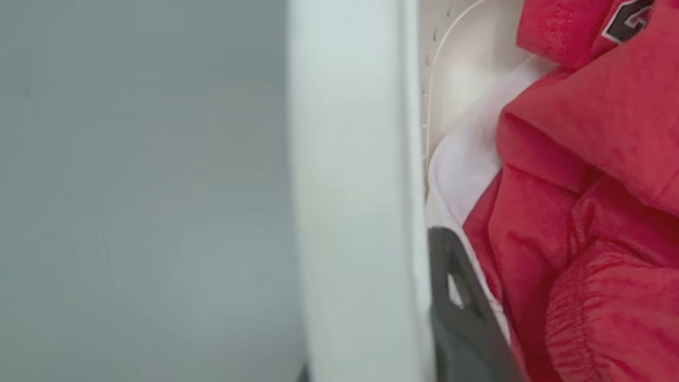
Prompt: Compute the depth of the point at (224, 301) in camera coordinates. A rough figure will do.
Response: About 20 centimeters.

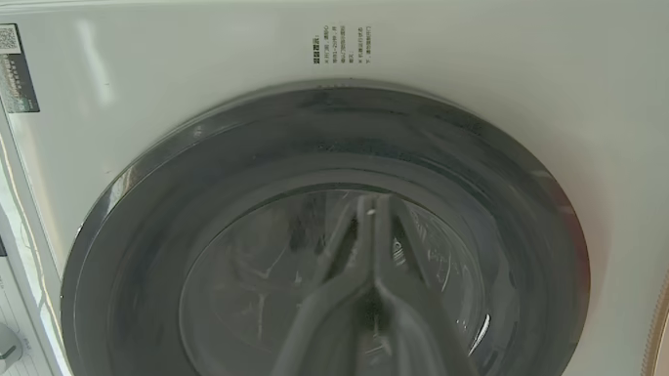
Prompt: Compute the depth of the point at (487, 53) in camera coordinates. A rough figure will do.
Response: About 39 centimeters.

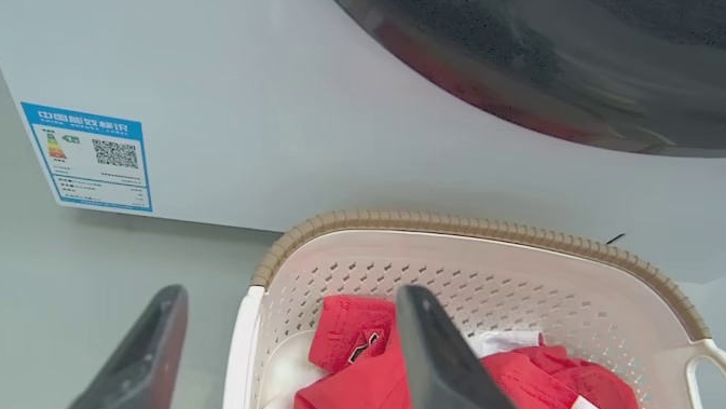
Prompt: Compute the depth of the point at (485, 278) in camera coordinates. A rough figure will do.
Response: About 35 centimeters.

